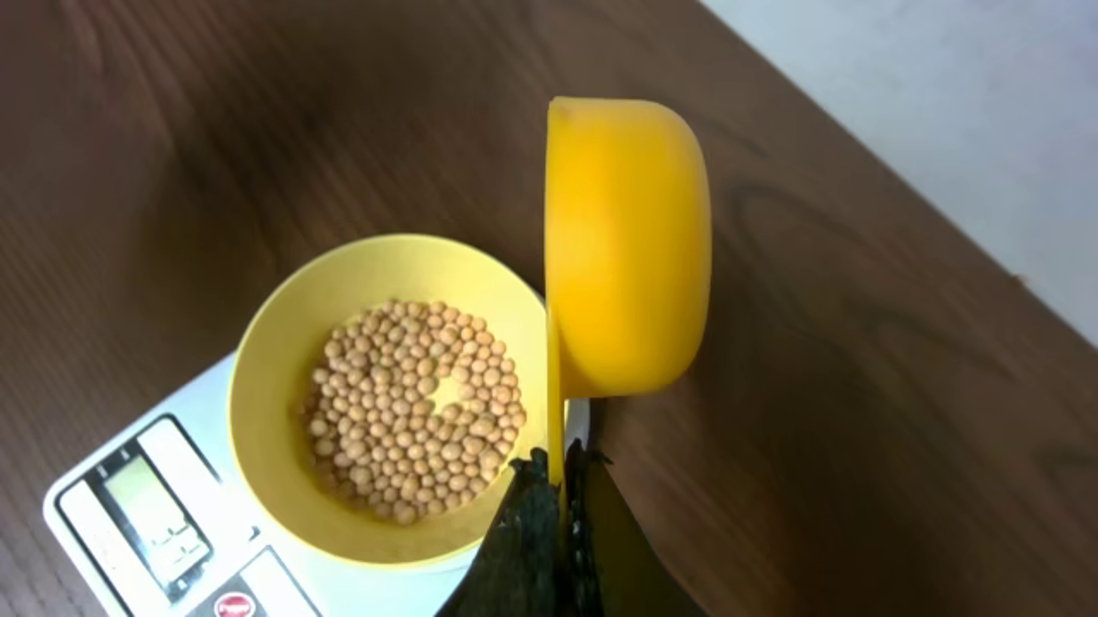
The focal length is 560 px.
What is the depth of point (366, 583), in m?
0.230
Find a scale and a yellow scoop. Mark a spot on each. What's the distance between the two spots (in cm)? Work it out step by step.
Scale: pixel (177, 549), depth: about 22.8 cm
Yellow scoop: pixel (627, 187), depth: about 9.4 cm
Difference across the image: about 20.5 cm
Depth difference = 22.8 - 9.4 = 13.4 cm
Straight-line distance = sqrt(difference across the image^2 + depth difference^2) = sqrt(20.5^2 + 13.4^2) = 24.5 cm
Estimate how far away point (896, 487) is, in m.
0.306
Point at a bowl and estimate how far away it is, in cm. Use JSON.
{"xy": [383, 268], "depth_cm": 22.9}
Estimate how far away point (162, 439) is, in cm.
23.9
